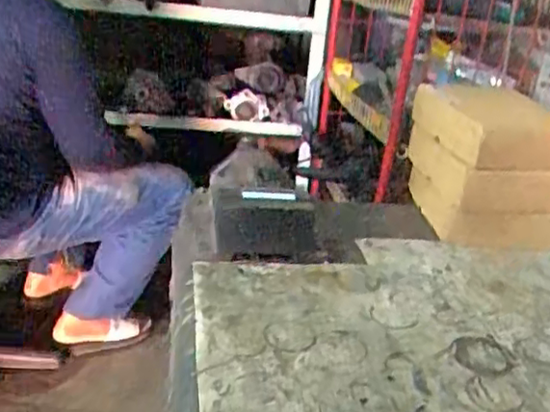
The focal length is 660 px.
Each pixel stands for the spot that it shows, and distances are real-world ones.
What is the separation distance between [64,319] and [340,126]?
91.6 cm

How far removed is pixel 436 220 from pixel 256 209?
1.267 feet

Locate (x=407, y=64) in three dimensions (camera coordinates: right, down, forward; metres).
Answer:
(0.273, -0.292, 1.335)

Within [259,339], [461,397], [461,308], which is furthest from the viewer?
[461,308]

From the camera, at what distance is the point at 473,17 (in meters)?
1.27

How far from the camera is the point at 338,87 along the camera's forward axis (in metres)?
1.96

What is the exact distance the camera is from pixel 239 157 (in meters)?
1.18

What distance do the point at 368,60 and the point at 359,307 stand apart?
1.11 m

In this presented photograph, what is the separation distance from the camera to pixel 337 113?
2048 millimetres

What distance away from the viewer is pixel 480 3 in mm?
1246

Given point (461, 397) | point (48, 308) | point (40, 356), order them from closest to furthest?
point (461, 397) → point (40, 356) → point (48, 308)

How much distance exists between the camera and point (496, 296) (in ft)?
3.30

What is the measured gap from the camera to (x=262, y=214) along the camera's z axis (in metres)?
1.06

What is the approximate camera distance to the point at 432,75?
141.2 centimetres

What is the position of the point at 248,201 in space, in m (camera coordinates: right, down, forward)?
(-0.041, -0.007, 1.043)

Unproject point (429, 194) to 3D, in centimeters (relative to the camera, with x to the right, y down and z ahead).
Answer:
(30.3, -2.2, 127.5)

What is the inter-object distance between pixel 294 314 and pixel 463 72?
2.398ft

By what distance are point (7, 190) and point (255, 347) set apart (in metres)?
1.00

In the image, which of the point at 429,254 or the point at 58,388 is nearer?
the point at 429,254

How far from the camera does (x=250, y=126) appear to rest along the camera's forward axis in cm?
201.8

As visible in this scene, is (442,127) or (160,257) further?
(160,257)

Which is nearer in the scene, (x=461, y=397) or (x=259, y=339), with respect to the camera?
(x=461, y=397)

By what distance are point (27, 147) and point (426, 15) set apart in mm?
883
